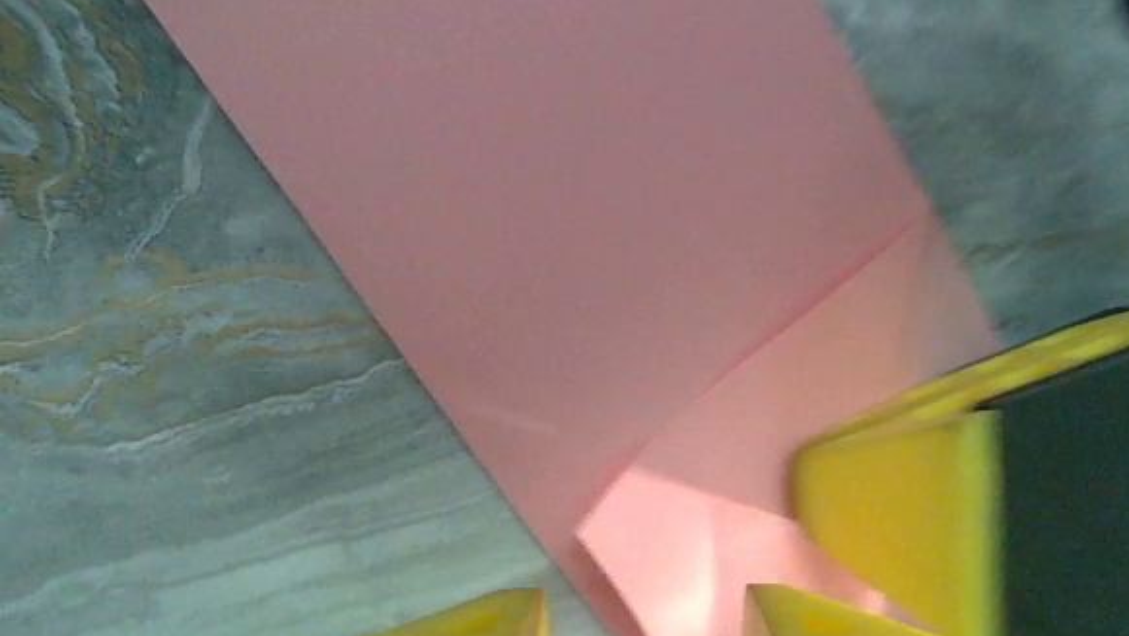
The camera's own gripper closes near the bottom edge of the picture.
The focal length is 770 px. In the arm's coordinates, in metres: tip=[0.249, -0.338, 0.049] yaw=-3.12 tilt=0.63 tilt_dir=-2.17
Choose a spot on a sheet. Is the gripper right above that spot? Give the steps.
Sheet: pixel (545, 164)
Spot straight below the gripper: (564, 570)
Gap right in the image ≈ -0.004 m
Gap up in the image ≈ 0.065 m
Image right, in the arm's axes = (cos(yaw), sin(yaw)) = (cos(-3.12), sin(-3.12)) = (-1.000, -0.022)
Image up, in the arm's axes = (-sin(yaw), cos(yaw)) = (0.022, -1.000)
Move = gap right × image right + gap up × image up = -0.004 × (-1.000, -0.022) + 0.065 × (0.022, -1.000) = (0.005, -0.065) m
New position = tip + move = (0.249, -0.338) + (0.005, -0.065) = (0.254, -0.403) m
Distance to move = √(0.005² + (-0.065)²) = 0.065 m
Lined up (within 0.02 m)? 0.065 ≥ 0.02, so no
